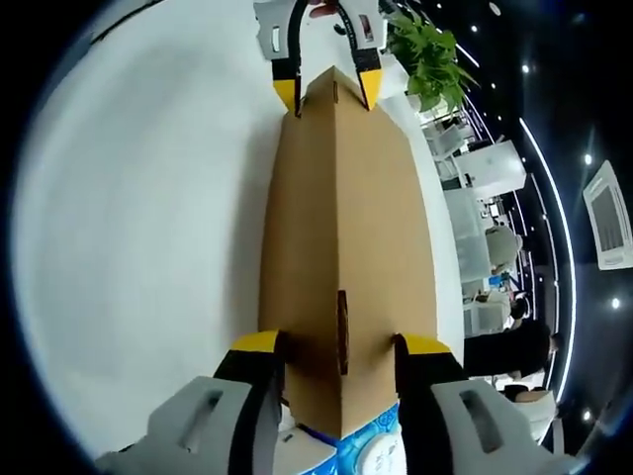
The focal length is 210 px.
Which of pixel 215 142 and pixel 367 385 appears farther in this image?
pixel 215 142

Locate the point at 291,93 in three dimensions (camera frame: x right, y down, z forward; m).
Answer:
(-0.035, -0.139, 0.159)

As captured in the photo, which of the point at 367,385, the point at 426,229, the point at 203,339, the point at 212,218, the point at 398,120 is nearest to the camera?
the point at 367,385

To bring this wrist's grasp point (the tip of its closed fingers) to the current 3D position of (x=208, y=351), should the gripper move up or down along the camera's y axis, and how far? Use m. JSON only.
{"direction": "down", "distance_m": 0.028}

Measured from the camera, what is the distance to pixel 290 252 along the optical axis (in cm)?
13.7

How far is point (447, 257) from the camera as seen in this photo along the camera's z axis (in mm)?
687

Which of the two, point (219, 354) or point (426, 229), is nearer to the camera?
point (219, 354)

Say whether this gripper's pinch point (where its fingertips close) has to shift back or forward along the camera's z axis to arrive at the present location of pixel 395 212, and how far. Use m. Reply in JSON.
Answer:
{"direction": "forward", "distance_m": 0.030}

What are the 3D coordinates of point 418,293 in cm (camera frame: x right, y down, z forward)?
(7.6, 4.4, 16.0)

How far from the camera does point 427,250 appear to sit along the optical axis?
194 millimetres

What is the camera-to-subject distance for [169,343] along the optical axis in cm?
10.1

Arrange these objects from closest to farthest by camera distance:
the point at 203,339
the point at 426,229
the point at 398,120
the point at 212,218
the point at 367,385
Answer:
the point at 367,385
the point at 203,339
the point at 212,218
the point at 426,229
the point at 398,120

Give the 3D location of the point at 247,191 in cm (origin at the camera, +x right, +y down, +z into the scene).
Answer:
(-7.4, -4.5, 17.8)

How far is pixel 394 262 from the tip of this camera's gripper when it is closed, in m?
0.054

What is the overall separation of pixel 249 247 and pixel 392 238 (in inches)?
4.54

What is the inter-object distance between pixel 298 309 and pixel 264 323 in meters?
0.048

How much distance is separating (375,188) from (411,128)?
0.896 metres

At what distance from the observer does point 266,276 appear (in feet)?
0.519

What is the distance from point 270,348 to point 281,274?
6.1 centimetres

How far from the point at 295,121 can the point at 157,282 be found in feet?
0.634

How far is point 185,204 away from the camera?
133 mm

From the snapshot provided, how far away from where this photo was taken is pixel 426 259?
0.188 meters

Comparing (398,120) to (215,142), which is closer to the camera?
(215,142)

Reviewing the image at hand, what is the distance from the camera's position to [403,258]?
0.495 ft

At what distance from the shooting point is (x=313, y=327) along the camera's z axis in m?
0.105

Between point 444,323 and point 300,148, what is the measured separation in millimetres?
633

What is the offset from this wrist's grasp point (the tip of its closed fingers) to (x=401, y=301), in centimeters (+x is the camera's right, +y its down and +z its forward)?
(4.0, -1.3, 0.9)
